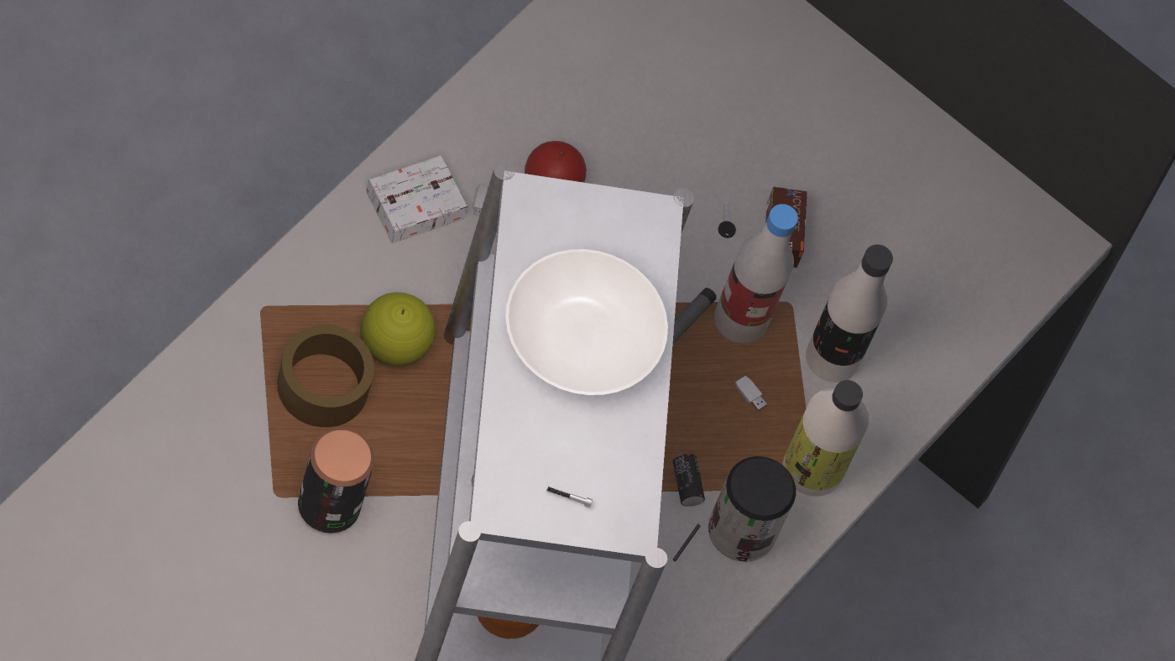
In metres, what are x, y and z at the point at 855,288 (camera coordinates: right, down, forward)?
(0.281, -0.044, 5.092)

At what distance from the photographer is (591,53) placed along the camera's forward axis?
5.38 metres

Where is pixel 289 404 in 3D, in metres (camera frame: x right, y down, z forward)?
(-0.313, 0.078, 5.099)

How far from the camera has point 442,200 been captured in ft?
17.16

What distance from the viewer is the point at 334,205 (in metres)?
5.24

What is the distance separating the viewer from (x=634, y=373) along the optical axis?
4.76 metres

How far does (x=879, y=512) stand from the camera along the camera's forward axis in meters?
5.93

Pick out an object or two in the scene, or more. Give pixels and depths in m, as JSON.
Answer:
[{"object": "bowl", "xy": [587, 322], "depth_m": 4.802}, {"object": "can", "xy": [751, 508], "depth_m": 5.027}]

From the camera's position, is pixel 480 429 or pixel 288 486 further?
pixel 288 486

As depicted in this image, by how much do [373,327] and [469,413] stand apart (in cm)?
22.0

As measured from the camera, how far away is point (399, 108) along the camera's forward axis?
6087mm

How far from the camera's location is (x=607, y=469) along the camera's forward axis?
15.534ft

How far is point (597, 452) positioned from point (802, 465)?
1.446 feet

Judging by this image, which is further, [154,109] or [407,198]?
[154,109]

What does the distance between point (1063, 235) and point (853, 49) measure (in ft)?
1.04

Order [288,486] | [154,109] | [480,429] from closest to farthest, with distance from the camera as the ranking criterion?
[480,429], [288,486], [154,109]

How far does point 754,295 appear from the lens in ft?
16.88

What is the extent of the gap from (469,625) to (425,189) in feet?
1.67
